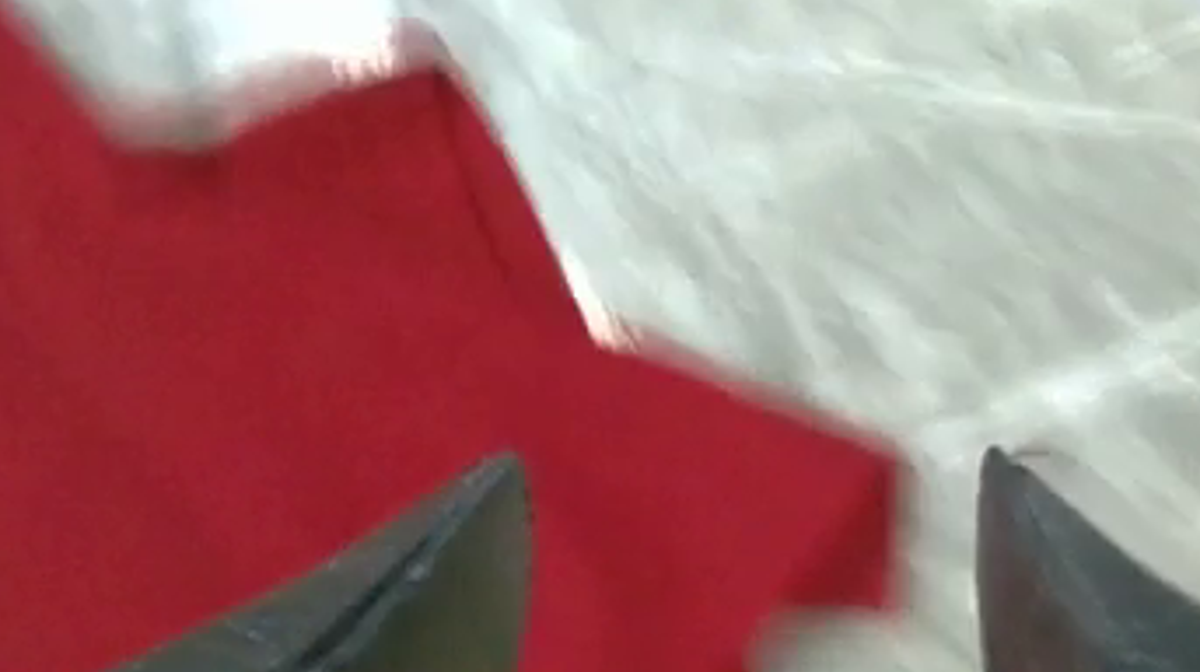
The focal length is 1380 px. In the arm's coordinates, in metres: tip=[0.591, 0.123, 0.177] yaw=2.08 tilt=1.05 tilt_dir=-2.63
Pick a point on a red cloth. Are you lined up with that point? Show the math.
Red cloth: pixel (19, 393)
Where the gripper would land if it went straight down: (779, 526)
Offset right in the picture ≈ -0.169 m
Offset up in the picture ≈ 0.029 m
Picture right, in the arm's axes = (cos(yaw), sin(yaw)) = (cos(2.08), sin(2.08)) = (-0.487, 0.873)
Picture up, in the arm's axes = (-sin(yaw), cos(yaw)) = (-0.873, -0.487)
Move = offset right · picture right + offset up · picture up = -0.169 · (-0.487, 0.873) + 0.029 · (-0.873, -0.487) = (0.057, -0.162) m
Target = tip + move = (0.591, 0.123) + (0.057, -0.162) = (0.648, -0.039) m
Length of the move = √(0.057² + (-0.162)²) = 0.172 m
Lined up (within 0.02 m)? 0.172 ≥ 0.02, so no
